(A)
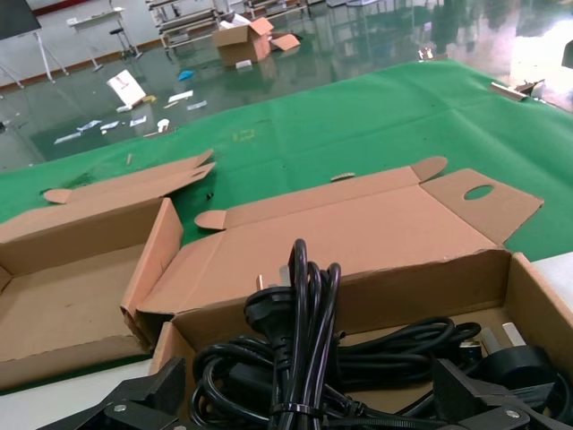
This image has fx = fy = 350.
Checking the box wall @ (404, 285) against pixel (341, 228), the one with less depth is the box wall @ (404, 285).
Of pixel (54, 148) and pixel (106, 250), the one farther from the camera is pixel (54, 148).
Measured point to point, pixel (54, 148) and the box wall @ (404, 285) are 3841 mm apart.
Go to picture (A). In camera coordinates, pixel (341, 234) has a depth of 328 mm.
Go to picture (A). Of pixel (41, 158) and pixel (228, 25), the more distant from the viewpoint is pixel (228, 25).
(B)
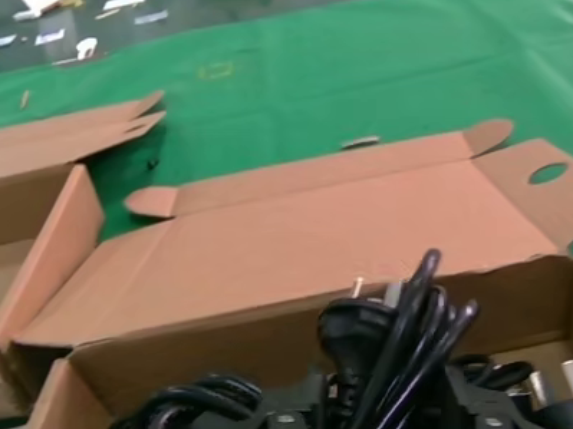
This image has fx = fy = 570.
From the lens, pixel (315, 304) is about 274 mm away.
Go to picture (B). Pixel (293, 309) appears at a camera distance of 274 mm.
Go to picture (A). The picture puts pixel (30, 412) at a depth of 284 mm.
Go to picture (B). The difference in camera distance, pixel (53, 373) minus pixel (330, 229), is -80 mm.
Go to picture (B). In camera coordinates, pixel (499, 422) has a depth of 122 mm.
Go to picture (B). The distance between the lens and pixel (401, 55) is 594 mm.
